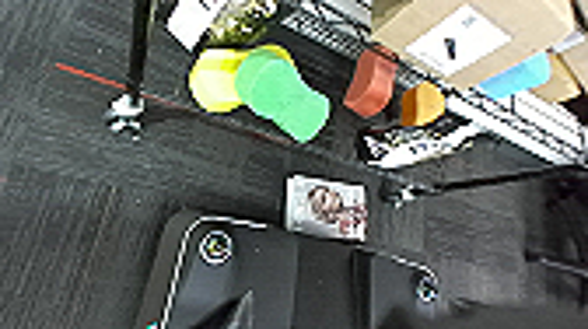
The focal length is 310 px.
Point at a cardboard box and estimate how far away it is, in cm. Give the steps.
Position in the image: (446, 29)
Endpoints: (379, 43), (554, 43)
Size in pixels = 554 − 379 = 175 px
Physical size ≈ 18.6 cm
Depth = focal length × physical size ÷ size in pixels = 310 × 18.6 ÷ 175 = 32.9 cm
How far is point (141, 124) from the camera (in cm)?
79.4
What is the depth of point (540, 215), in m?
1.650
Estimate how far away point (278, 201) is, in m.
0.944
